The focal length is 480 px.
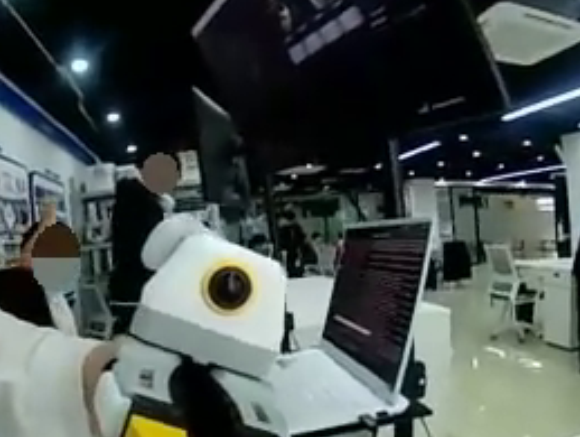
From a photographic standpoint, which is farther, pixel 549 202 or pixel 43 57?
pixel 549 202

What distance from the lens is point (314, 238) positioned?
457.2 centimetres

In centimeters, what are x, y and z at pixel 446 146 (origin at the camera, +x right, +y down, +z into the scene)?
(202.1, -99.8, 587.8)

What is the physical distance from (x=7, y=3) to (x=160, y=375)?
3320 millimetres

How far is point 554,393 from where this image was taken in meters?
2.655

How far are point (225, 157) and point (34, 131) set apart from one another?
257.4 cm

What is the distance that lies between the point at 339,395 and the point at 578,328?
11.032 ft

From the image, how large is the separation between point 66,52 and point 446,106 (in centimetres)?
373.0

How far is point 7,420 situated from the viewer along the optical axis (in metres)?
0.271

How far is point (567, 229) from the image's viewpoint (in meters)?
5.389

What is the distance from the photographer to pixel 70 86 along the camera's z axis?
12.289ft

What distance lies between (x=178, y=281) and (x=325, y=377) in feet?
1.748

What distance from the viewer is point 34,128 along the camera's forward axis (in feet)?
11.016

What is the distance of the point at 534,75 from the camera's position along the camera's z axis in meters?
4.339

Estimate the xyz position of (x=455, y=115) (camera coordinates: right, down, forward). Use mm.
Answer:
(197, -130, 534)

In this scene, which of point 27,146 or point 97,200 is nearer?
point 27,146

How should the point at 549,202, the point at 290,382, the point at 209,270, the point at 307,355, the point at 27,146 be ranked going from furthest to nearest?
the point at 549,202, the point at 27,146, the point at 307,355, the point at 290,382, the point at 209,270

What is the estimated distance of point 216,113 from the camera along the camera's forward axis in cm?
151.8

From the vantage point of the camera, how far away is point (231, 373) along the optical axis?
0.799 feet

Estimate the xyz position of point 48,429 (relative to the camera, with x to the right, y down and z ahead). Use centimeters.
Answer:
(-16.9, 14.1, 27.3)

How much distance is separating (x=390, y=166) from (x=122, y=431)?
0.653 meters

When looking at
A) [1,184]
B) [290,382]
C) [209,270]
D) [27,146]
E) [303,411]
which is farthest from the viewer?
[27,146]

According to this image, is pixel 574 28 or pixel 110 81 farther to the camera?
pixel 110 81
